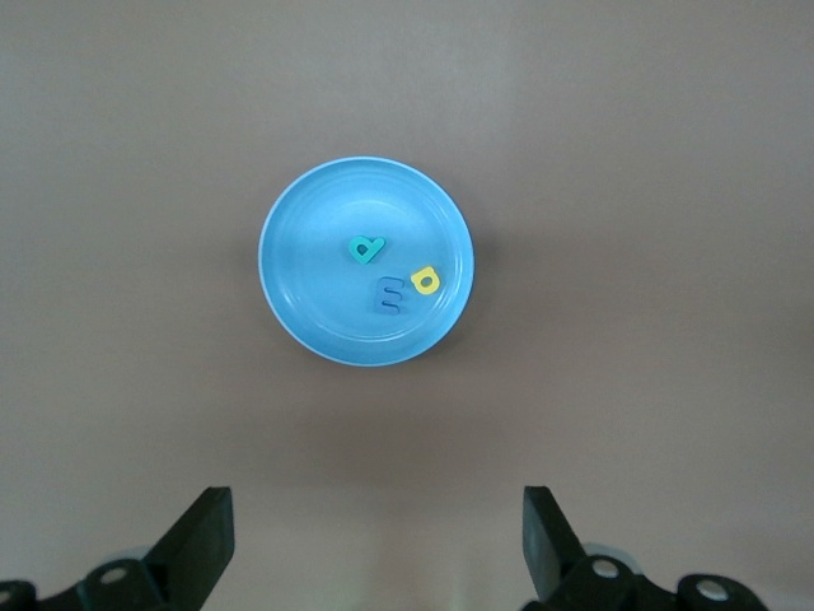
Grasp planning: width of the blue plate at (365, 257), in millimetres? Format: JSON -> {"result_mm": 195}
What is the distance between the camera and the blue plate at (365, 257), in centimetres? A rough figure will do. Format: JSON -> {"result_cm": 47}
